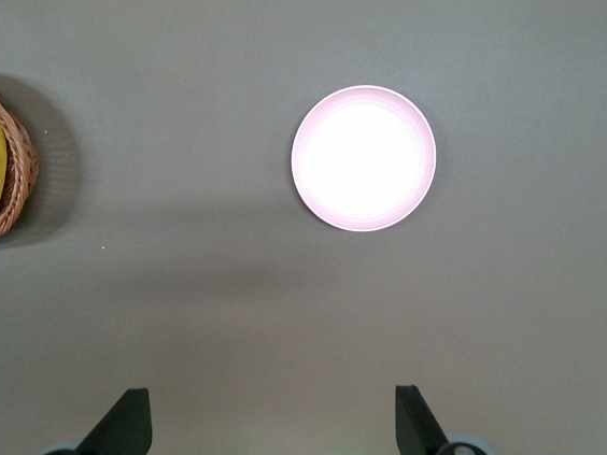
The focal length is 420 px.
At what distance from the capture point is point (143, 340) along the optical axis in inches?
26.06

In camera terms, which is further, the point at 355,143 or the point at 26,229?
the point at 26,229

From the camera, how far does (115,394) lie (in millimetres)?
683

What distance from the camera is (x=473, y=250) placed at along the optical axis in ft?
2.024

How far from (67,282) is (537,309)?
2.401ft

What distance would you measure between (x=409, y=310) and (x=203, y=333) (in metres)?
0.325

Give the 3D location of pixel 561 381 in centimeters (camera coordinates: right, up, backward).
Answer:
(41.1, -24.6, -65.3)

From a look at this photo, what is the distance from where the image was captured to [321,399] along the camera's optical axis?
67.2cm

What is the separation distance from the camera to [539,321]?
63.5 cm

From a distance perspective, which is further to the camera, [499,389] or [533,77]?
[499,389]

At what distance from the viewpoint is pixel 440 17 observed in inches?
22.04

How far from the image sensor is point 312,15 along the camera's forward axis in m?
0.564

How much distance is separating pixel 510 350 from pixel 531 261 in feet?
0.475

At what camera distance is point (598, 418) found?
0.664 m

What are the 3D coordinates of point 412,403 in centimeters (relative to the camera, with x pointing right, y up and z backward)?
(3.4, -5.6, -12.9)

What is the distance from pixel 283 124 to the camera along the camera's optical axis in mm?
592

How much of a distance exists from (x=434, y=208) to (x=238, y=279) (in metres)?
0.310

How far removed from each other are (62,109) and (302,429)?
622 millimetres

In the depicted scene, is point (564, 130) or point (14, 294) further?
point (14, 294)

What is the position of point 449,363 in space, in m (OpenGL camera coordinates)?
(0.231, -0.215, -0.653)

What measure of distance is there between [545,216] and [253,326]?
46.5 cm
